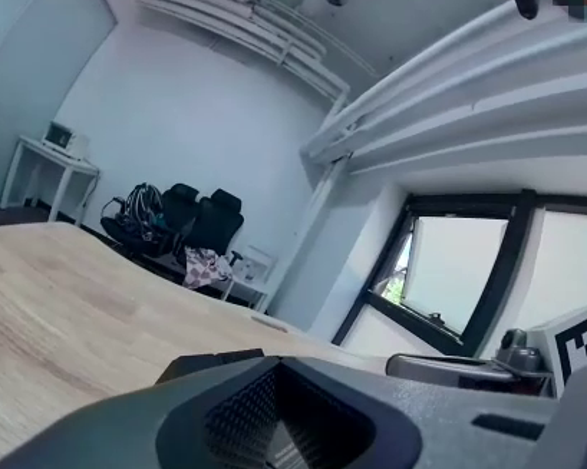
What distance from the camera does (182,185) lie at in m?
2.097

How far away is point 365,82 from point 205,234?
8.117 ft

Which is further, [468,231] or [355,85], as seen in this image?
[355,85]

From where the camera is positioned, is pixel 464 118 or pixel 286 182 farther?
pixel 286 182

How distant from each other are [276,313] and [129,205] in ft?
5.815

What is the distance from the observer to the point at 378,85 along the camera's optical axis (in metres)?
1.138

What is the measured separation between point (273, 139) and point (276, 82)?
0.766 metres

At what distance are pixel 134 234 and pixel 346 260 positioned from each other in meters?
1.722

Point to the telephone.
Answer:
(210,365)

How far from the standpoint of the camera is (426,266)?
1573 mm

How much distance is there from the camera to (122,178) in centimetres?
196.9

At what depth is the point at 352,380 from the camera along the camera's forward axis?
0.253 feet

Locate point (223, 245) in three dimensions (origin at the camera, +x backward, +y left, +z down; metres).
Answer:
(-2.255, 0.754, 0.118)

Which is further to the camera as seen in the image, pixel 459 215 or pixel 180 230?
pixel 180 230

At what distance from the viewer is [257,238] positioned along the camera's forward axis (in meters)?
2.508

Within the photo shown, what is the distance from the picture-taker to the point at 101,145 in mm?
1838

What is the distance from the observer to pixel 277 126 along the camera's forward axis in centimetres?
247.4

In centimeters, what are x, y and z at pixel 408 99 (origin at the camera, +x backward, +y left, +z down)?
(-120.9, -73.6, -87.2)
